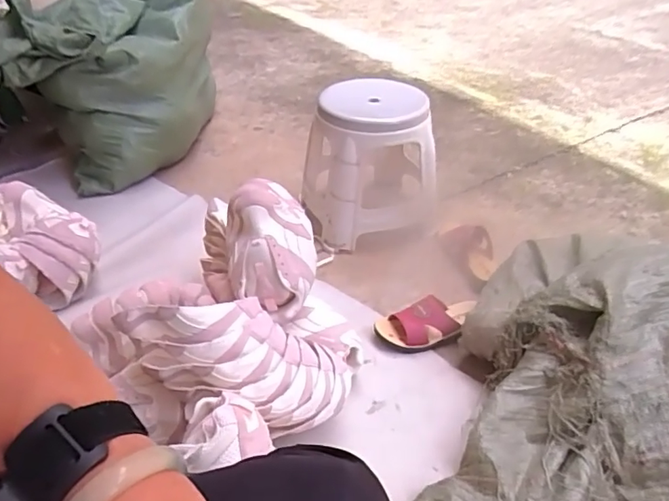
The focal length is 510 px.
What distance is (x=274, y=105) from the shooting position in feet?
6.08

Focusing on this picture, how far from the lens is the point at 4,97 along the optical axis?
156.8 centimetres

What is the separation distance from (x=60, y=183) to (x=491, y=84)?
1528 millimetres

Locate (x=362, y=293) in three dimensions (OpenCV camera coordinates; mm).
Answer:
(59, 93, 1078)

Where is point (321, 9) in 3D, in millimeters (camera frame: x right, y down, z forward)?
(-71, -1209, 2649)

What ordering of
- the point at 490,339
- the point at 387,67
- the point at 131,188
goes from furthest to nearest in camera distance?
the point at 387,67 → the point at 131,188 → the point at 490,339

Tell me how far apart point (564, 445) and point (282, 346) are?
436mm

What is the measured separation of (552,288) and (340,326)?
340 millimetres

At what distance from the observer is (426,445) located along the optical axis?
2.605ft

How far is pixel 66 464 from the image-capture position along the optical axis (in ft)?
0.68

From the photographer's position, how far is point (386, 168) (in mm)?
1414

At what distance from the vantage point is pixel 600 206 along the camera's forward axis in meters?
1.36

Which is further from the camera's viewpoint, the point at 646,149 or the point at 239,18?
the point at 239,18

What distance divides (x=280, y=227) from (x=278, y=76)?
1.39m

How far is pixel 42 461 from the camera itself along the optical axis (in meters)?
0.21

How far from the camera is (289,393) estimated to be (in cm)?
68.3

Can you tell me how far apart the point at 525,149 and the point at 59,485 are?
158.5 cm

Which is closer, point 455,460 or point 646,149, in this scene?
point 455,460

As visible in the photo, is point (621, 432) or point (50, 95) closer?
point (621, 432)

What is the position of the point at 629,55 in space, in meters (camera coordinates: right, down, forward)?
(1.187, -0.784, 2.174)

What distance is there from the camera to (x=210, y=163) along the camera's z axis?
1.58 meters

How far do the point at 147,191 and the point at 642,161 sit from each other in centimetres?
142.2

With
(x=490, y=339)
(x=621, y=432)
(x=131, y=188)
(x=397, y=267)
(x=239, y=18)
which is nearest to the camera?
(x=621, y=432)
